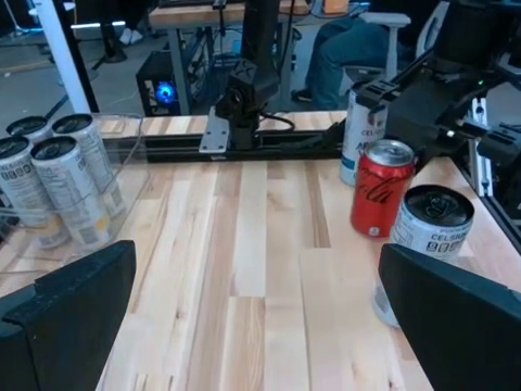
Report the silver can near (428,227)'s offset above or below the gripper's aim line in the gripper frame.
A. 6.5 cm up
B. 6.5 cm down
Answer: B
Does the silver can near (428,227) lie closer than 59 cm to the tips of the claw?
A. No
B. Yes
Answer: B
